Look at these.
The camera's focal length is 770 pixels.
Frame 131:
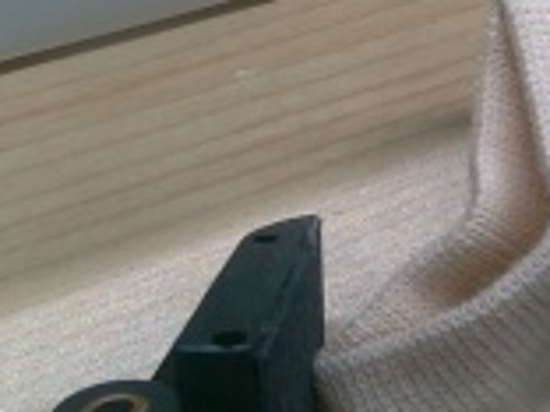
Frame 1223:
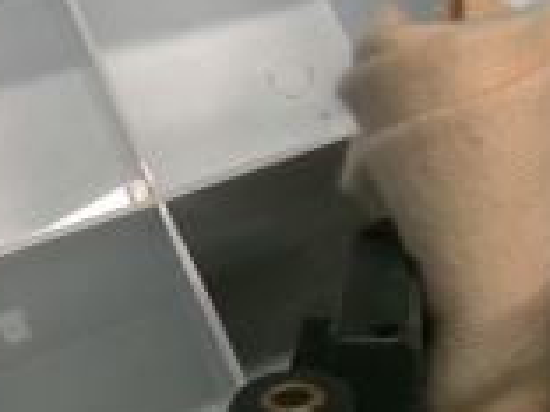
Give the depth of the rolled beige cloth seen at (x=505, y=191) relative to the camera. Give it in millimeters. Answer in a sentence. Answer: Its depth is about 82 millimetres.
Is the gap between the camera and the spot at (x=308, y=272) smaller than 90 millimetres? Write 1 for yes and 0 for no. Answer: 0
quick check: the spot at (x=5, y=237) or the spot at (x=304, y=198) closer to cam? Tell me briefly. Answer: The spot at (x=304, y=198), by the look of it.
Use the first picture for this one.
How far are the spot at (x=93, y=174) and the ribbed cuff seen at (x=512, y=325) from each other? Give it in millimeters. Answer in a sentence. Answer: I'd say 77 millimetres.
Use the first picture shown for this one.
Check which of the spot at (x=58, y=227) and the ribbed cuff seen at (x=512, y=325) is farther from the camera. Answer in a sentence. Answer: The spot at (x=58, y=227) is farther.
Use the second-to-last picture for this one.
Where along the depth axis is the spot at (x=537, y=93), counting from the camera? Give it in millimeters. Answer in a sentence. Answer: The spot at (x=537, y=93) sits about 82 millimetres away.
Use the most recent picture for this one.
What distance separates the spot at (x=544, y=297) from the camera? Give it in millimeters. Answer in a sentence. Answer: The spot at (x=544, y=297) sits about 84 millimetres away.
